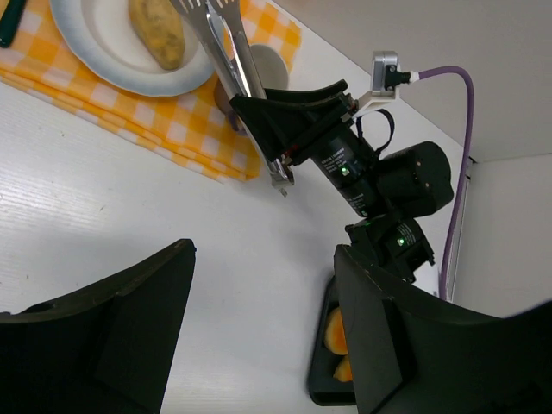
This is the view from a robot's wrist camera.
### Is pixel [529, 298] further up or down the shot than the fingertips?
In the shot, pixel [529, 298] appears further down.

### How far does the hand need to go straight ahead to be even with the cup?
Around 372 mm forward.

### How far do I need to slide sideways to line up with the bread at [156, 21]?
150 mm left, roughly.

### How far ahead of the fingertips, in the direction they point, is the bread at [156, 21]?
375 mm forward.

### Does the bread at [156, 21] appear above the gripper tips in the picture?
Yes.

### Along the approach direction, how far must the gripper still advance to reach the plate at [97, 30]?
Roughly 355 mm.

